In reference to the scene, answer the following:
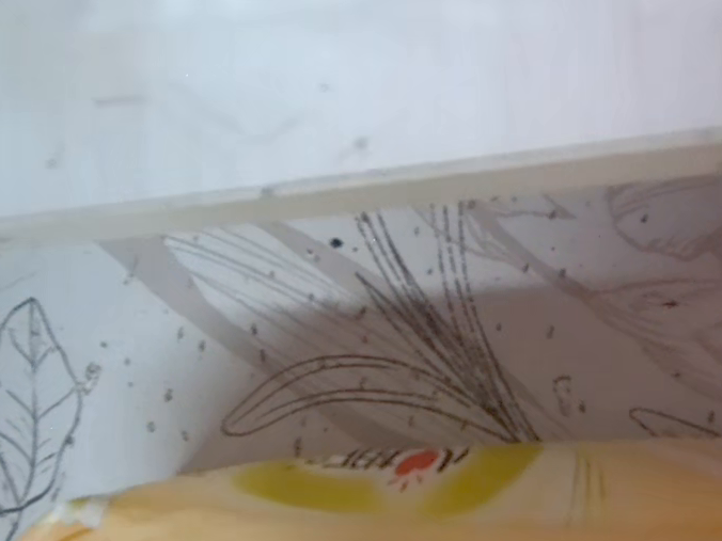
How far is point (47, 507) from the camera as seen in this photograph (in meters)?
0.18

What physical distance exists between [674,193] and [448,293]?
0.146ft

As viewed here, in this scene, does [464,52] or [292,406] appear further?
[292,406]

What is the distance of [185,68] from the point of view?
0.254 feet

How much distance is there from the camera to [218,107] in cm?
7.5

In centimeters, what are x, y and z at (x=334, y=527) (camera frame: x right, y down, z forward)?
(-0.3, 3.2, 10.0)

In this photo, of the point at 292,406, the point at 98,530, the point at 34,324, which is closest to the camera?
the point at 98,530

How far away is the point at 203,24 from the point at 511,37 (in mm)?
30

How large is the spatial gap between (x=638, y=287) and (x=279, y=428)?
76 mm

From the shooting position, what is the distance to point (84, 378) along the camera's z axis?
0.580ft

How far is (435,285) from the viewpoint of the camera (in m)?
0.14

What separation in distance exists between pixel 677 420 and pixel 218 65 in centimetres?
8.4

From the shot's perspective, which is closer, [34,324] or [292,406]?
[292,406]

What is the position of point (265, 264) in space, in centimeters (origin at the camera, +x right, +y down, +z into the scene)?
(-1.7, -0.1, 15.4)

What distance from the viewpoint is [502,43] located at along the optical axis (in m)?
0.06

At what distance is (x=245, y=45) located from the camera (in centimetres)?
7.4

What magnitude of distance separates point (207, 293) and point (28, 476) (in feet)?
0.20

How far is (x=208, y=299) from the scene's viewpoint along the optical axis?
0.16 metres

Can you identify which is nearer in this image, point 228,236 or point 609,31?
point 609,31

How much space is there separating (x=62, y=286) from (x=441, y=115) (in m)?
0.14

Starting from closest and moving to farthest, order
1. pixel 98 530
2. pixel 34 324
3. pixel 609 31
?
pixel 609 31 < pixel 98 530 < pixel 34 324

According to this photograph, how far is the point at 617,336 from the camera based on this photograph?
11.6 centimetres

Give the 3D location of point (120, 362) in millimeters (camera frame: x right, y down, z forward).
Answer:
(-48, 18, 172)
